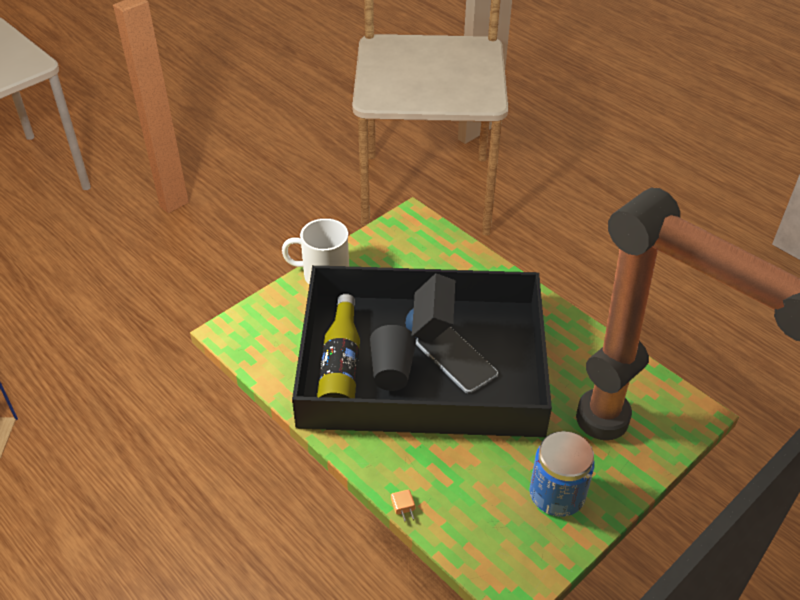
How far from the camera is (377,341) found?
60.54 inches

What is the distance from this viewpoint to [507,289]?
5.470 ft

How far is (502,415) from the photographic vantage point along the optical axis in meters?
1.45

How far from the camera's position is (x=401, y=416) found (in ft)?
4.80

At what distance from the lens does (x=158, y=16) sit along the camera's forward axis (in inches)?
152.48

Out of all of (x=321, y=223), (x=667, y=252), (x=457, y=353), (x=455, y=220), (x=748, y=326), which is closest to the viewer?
(x=667, y=252)

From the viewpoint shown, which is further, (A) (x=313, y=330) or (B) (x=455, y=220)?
(B) (x=455, y=220)

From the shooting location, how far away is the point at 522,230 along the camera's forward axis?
116.50 inches

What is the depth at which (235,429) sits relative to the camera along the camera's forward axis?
7.920 ft

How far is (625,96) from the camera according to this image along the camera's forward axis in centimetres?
348.6

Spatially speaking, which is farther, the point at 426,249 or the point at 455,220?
the point at 455,220

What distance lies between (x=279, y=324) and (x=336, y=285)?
0.12 metres

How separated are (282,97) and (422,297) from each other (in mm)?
2105

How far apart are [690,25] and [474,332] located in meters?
2.73

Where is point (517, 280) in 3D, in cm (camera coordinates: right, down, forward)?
(20.7, -3.4, 165.0)

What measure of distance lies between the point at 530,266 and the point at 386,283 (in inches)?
49.27

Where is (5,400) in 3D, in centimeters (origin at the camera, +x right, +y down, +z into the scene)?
(-104.4, 26.6, 247.5)
